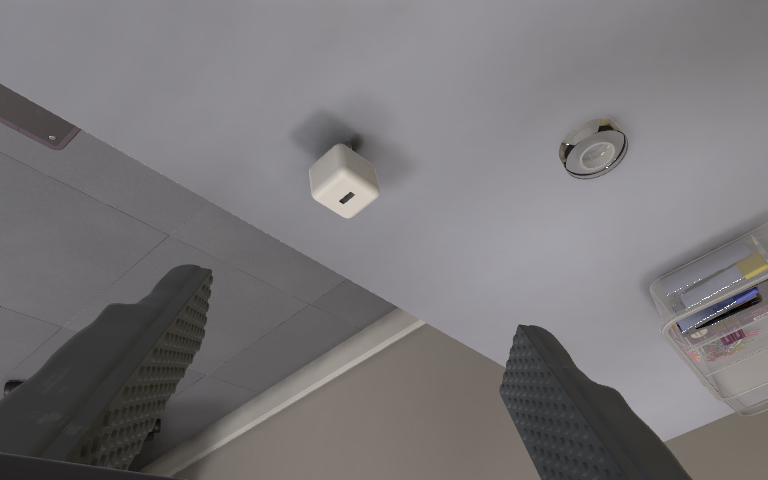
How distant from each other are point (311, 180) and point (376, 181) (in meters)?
0.046

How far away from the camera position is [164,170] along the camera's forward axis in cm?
44.5

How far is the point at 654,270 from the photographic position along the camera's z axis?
0.664 metres

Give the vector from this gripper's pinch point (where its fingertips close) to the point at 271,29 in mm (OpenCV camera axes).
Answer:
(-63, -159, 194)

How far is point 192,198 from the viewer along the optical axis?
1.465 meters

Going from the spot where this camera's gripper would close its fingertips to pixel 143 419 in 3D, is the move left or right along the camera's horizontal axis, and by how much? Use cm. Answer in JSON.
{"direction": "left", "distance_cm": 4.3}

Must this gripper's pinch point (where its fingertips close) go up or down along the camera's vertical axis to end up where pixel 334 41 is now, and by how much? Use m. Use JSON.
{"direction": "up", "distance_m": 0.156}

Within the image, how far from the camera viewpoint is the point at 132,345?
0.121m

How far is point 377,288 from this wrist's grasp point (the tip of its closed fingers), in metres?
0.416

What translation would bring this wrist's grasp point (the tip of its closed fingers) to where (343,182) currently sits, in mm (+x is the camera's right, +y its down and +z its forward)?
(-21, -67, 229)

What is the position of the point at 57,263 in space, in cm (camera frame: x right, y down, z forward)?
(-83.2, 6.0, 154.9)

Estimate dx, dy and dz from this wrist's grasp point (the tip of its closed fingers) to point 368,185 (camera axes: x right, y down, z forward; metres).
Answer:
(-0.004, -0.066, 0.238)

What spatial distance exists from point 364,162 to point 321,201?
0.141 feet

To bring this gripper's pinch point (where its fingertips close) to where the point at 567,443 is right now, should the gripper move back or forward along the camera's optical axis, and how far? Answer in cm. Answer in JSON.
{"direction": "back", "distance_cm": 4.7}

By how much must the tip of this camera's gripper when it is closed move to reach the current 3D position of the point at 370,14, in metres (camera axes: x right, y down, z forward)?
(-0.002, -0.170, 0.199)

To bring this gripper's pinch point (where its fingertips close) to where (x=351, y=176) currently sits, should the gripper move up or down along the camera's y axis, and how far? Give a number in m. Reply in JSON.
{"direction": "up", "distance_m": 0.071}

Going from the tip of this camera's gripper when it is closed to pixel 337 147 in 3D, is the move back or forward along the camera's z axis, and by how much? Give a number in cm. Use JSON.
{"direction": "forward", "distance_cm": 24.0}

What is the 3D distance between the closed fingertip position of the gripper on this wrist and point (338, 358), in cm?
190.1

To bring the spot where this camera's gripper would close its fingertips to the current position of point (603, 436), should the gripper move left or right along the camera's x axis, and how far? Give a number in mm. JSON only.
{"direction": "right", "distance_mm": 52}

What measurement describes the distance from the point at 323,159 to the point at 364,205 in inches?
1.71
